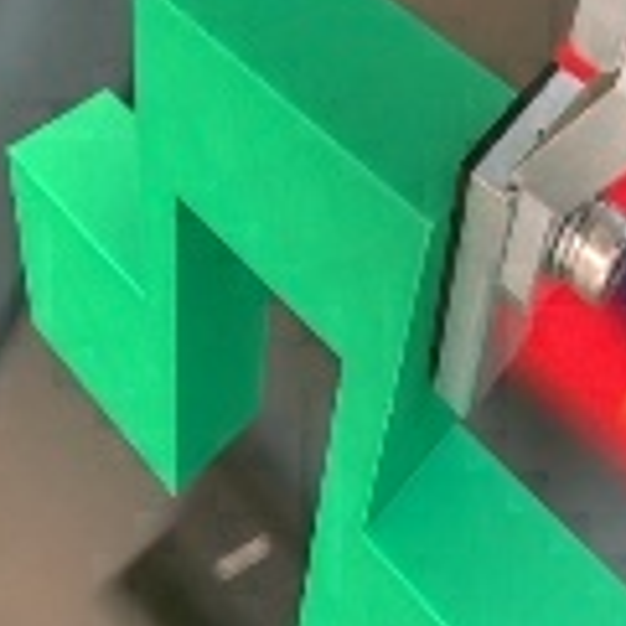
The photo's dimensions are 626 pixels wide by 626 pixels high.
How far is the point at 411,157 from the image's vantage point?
0.12 metres

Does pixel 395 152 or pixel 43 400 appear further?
pixel 43 400

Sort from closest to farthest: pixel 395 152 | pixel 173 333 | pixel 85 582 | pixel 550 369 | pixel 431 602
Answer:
pixel 395 152, pixel 431 602, pixel 173 333, pixel 550 369, pixel 85 582

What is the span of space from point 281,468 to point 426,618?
12.12 inches

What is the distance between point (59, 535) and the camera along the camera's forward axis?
1.548 feet

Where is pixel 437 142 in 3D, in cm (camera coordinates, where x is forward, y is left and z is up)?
(11.9, -1.8, 1.8)

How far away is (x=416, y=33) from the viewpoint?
135 millimetres

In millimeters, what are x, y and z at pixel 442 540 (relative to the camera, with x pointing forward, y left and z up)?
(147, -24, -31)

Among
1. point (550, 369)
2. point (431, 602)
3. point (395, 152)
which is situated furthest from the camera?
point (550, 369)

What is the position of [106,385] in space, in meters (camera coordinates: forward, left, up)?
(0.195, 0.051, -0.013)

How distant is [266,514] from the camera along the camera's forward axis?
15.87 inches

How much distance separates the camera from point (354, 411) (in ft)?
0.44

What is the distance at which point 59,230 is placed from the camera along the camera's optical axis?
184mm

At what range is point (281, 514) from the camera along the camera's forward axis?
15.89 inches

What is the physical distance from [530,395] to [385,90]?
315mm

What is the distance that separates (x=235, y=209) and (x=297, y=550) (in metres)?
0.28

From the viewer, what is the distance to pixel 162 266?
0.16m

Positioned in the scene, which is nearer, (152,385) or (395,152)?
(395,152)

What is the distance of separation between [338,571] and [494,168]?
0.240 ft

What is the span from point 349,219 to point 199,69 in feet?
0.11

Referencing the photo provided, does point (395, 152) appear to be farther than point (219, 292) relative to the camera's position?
No

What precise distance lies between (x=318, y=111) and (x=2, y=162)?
0.41m

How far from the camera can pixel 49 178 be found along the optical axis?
185 millimetres
